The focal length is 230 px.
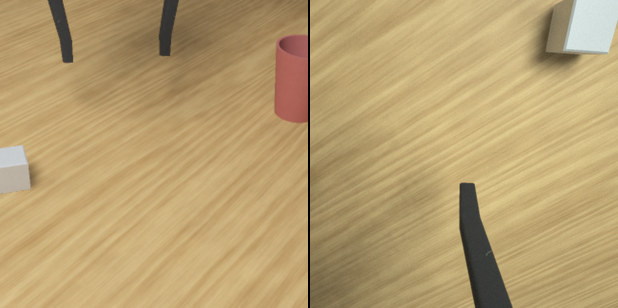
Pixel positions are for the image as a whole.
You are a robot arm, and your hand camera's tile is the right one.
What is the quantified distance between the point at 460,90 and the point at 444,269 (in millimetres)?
205

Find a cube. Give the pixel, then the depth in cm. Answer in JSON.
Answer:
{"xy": [583, 26], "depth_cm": 15.1}

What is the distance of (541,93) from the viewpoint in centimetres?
19.8

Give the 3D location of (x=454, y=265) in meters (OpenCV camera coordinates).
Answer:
(-0.012, 0.130, 0.268)

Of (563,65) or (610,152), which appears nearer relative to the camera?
(563,65)

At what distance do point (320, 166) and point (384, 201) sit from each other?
2.61 inches

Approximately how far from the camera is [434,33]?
0.570 ft

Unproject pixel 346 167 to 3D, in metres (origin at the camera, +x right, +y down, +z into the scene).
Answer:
(-0.109, 0.013, 0.211)

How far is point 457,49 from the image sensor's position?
0.180m

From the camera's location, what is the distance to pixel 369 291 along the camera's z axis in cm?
27.4

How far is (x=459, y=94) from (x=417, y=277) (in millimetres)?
218

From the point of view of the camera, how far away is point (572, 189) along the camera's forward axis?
0.239 meters

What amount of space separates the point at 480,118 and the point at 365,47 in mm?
106

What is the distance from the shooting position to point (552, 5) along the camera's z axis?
173 mm

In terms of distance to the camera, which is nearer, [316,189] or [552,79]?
[552,79]

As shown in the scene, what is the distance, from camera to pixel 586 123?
212 mm

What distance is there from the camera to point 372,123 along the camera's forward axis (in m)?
0.196
